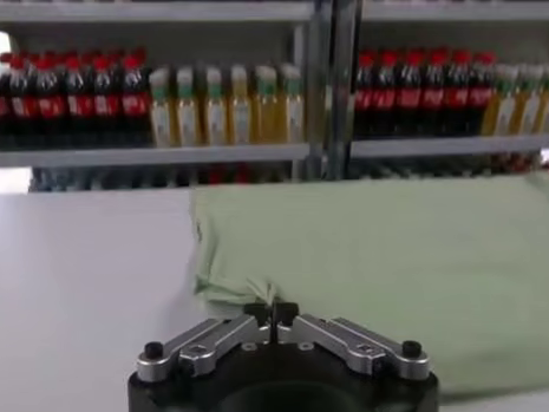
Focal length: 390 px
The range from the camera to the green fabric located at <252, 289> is 33.4 centimetres.
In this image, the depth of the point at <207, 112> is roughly 104.2 centimetres.
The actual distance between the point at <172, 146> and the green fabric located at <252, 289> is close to 80.3 centimetres.
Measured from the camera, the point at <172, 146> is 105.6 centimetres away.
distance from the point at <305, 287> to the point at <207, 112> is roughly 79.2 centimetres
